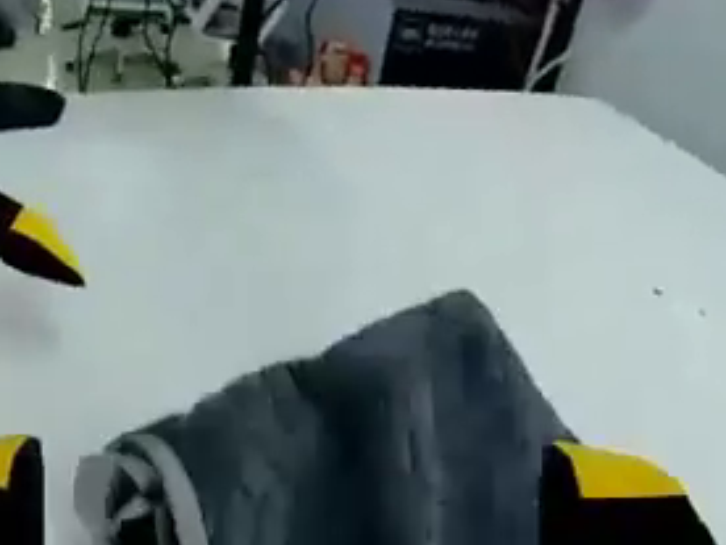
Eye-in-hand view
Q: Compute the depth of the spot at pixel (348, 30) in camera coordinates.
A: 223.5 cm
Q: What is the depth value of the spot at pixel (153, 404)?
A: 26.4 cm
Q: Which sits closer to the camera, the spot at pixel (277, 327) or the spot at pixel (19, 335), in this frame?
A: the spot at pixel (19, 335)
